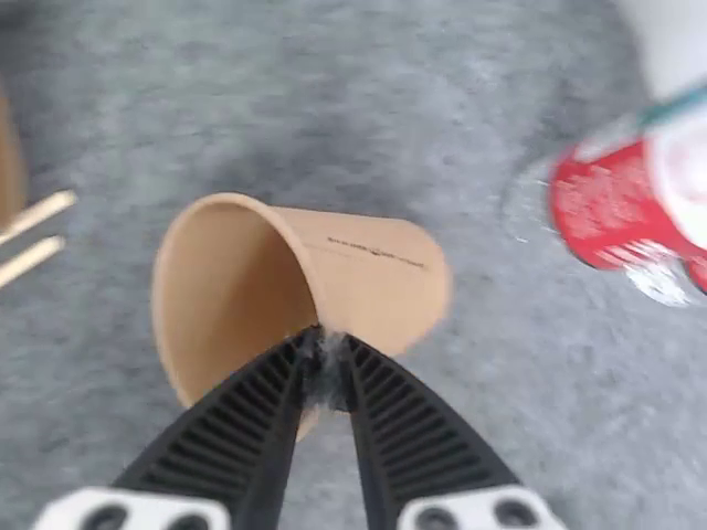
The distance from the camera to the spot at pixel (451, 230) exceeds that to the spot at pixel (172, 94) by 1.7 inches.
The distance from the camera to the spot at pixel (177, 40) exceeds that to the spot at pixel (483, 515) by 5.6 inches.
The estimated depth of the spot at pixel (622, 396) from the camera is 11.5 inches.
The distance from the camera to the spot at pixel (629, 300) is 12.1 inches.
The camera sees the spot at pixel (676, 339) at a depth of 12.2 inches.
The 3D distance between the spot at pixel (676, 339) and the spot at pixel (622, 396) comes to 2.2 inches.
